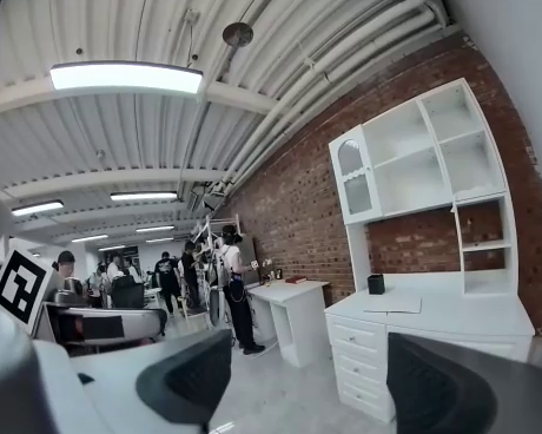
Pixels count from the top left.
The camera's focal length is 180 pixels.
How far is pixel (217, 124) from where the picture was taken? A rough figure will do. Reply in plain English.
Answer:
Close to 240 cm.
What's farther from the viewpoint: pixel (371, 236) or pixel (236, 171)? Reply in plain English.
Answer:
I think pixel (236, 171).
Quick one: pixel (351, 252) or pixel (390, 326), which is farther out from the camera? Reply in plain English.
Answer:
Farther: pixel (351, 252)
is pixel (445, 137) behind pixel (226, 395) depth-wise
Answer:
no
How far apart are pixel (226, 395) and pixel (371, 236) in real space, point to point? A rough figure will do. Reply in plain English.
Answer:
Close to 190 cm.
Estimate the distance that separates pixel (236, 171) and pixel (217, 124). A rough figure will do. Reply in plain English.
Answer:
87 cm
